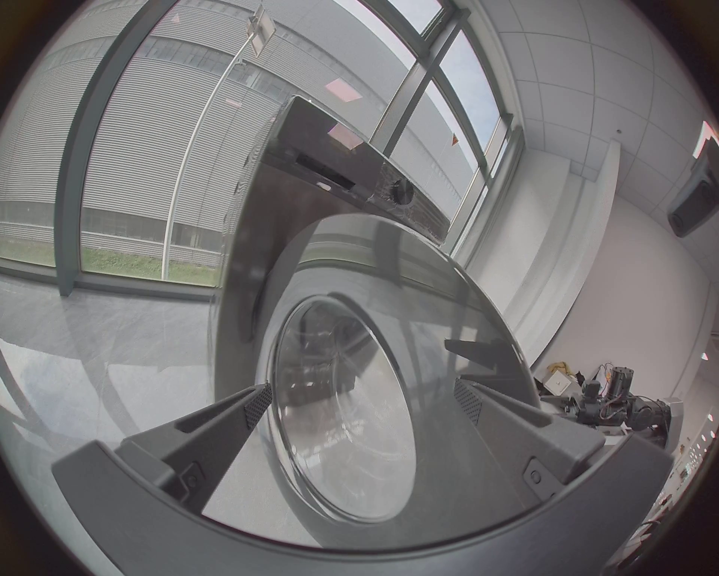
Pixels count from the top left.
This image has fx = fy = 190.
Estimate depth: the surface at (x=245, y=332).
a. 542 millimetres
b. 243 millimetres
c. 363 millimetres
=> c
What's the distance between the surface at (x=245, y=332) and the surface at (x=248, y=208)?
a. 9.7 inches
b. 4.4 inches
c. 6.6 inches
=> a
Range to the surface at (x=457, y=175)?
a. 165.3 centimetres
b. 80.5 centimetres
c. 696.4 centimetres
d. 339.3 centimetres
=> a
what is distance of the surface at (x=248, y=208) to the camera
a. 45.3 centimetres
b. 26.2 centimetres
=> b
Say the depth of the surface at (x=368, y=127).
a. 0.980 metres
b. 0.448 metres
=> a
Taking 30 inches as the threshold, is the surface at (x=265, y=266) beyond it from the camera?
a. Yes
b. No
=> b
